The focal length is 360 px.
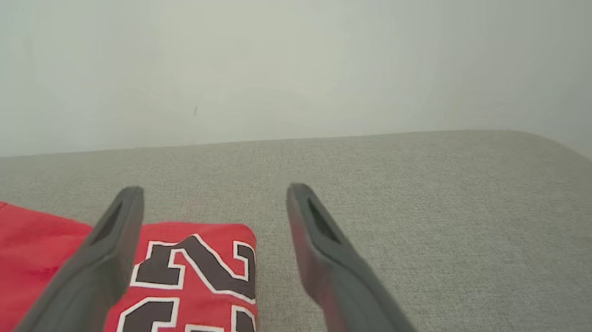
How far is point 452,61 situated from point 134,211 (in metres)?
0.632

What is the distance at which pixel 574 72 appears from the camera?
0.652 meters

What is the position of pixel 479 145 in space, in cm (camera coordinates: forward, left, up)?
(45.6, -20.8, 2.3)

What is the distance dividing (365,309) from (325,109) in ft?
1.931

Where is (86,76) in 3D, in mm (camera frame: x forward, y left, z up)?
(575, 358, 157)

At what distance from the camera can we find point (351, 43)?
602 mm

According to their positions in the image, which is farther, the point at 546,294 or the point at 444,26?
the point at 444,26

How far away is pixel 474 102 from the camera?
2.173 ft

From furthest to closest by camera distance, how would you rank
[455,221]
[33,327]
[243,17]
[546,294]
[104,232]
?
[243,17]
[455,221]
[546,294]
[104,232]
[33,327]

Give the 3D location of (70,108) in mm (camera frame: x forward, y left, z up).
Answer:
(596, 404, 107)

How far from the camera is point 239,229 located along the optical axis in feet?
0.778

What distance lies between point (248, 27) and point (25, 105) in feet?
1.405

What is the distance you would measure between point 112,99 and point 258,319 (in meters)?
0.528

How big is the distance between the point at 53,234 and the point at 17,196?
0.544ft

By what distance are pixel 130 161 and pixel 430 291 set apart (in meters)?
0.352

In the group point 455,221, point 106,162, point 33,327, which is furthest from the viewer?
point 106,162

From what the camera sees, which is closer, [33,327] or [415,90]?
[33,327]

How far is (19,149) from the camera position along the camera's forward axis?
0.616 meters

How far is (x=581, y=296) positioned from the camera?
250 millimetres

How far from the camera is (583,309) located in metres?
0.241

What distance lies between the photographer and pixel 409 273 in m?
0.260

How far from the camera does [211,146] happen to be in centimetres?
46.1

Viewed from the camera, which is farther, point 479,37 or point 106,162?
point 479,37
